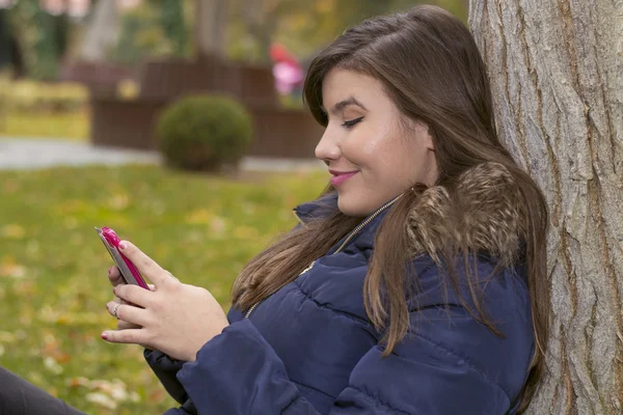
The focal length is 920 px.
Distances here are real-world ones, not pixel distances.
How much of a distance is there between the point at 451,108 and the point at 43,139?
57.9ft

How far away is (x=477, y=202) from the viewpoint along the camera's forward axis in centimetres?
183

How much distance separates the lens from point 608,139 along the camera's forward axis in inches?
79.7

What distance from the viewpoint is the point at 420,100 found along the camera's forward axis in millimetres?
1930

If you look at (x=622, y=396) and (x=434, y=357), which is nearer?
(x=434, y=357)

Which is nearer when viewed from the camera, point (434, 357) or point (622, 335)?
point (434, 357)

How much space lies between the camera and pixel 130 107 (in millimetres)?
16375

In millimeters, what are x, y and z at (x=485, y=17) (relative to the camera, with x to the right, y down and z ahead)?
(425, -466, 2258)

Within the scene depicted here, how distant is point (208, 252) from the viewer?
743 cm

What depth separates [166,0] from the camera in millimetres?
34906

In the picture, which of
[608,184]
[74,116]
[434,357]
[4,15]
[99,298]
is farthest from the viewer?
[4,15]

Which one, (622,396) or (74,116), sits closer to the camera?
(622,396)

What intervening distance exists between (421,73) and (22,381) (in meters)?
1.18

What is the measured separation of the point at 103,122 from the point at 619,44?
15.6 m

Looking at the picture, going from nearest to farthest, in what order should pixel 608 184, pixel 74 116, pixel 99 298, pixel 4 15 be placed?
pixel 608 184
pixel 99 298
pixel 74 116
pixel 4 15

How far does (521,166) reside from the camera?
7.07ft

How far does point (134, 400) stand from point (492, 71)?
2.42 m

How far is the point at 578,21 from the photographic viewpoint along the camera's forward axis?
6.70 ft

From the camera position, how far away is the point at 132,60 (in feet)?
130

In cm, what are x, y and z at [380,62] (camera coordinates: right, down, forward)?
(14, -30, 194)

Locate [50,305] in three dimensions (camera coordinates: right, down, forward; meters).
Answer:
(-1.60, 0.60, 5.65)

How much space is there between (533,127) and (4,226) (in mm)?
6949

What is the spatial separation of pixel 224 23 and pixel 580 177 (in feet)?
50.5
